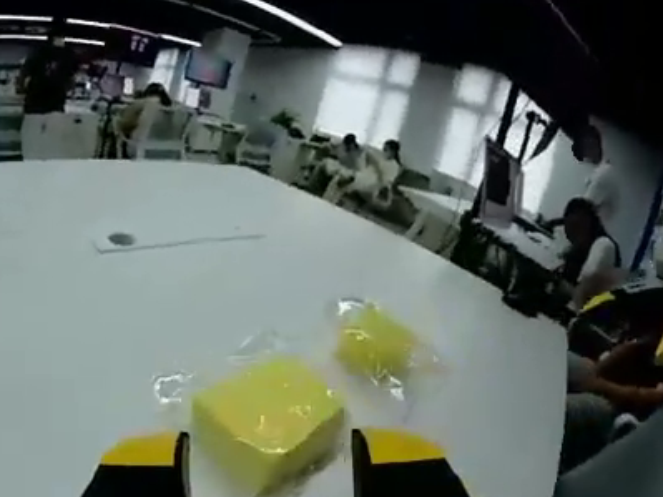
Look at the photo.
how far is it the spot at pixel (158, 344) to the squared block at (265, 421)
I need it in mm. around 144 mm
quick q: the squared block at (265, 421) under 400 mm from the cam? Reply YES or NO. YES
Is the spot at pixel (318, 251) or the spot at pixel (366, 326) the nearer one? the spot at pixel (366, 326)
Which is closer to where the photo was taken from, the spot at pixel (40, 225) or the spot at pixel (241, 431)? the spot at pixel (241, 431)
